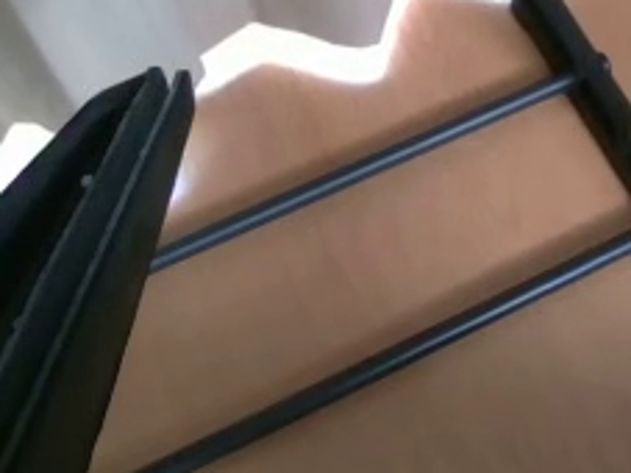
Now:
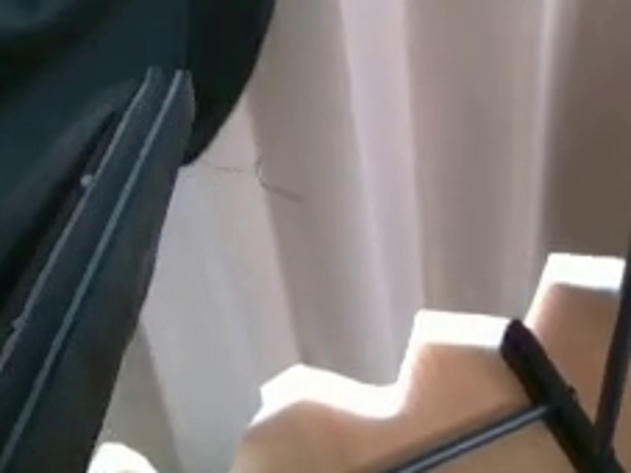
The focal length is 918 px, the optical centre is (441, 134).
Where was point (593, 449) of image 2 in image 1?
[629, 132]
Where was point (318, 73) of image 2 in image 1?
out of view
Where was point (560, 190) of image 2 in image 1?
out of view
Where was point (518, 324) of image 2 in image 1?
out of view
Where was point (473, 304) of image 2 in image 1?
out of view
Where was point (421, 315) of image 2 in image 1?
out of view
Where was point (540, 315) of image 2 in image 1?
out of view
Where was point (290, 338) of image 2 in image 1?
out of view
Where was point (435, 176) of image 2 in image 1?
out of view
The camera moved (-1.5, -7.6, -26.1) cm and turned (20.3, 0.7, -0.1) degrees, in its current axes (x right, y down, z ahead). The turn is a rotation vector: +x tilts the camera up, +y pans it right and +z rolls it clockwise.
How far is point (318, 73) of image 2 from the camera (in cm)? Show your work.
In image 1: out of view, so can't triangulate
Depth ≈ 81.1 cm
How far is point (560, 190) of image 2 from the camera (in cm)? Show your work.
In image 1: out of view, so can't triangulate
Depth ≈ 119.3 cm
